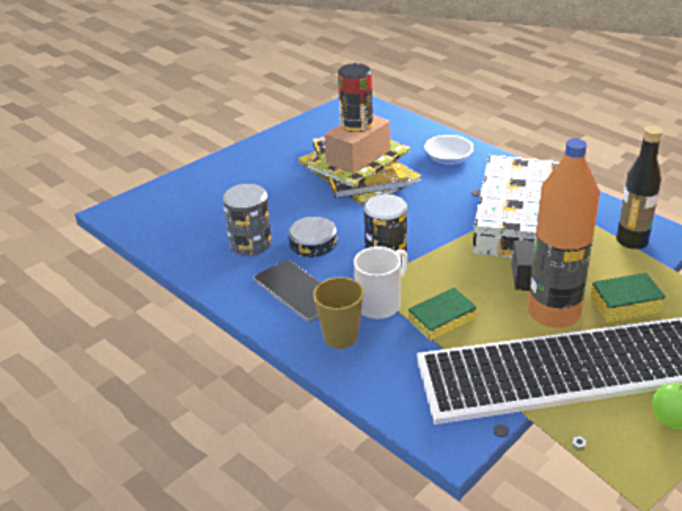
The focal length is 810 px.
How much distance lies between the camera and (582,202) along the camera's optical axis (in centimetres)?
112.0

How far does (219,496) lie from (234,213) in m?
0.793

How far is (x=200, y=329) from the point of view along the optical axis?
234.8cm

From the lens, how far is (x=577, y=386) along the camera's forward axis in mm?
1138

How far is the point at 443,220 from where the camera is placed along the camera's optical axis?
1516 millimetres

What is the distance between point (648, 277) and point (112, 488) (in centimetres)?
129.5

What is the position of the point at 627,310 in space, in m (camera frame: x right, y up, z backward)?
(0.458, -0.090, -1.254)

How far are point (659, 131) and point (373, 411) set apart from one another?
0.661 meters

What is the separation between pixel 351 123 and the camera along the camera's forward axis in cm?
157.4

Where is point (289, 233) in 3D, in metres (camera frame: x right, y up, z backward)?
(-0.088, 0.040, -1.448)

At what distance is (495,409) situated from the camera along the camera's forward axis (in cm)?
112.0

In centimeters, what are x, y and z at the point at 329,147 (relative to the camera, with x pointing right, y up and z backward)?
(-2.3, 21.5, -159.9)

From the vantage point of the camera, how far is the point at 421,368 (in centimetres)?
119.0

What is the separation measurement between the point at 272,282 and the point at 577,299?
19.83 inches

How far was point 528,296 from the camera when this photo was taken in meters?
1.292

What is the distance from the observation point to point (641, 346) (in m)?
1.192
